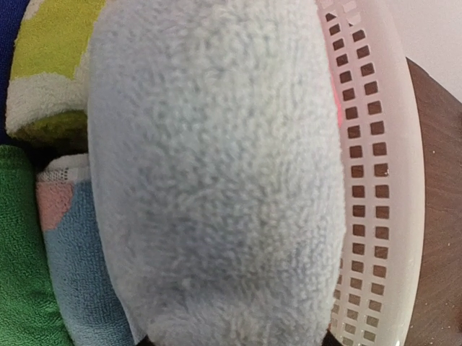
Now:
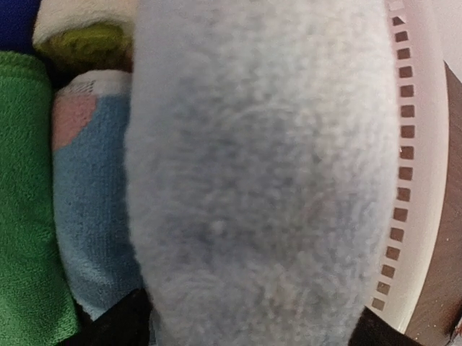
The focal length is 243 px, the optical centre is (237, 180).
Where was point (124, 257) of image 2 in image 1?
[120, 322]
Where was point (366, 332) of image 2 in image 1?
on the gripper
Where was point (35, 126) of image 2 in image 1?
[22, 212]
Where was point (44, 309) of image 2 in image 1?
out of view
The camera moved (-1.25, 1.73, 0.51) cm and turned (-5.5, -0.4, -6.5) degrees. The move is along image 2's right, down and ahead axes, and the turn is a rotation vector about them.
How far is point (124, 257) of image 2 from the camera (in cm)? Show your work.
In image 1: (120, 322)
Lens distortion: too large to triangulate
Estimated depth ~ 8.8 cm
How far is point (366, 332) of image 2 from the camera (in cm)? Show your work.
In image 1: it moves with the camera, so can't triangulate
Estimated depth ~ 6.0 cm
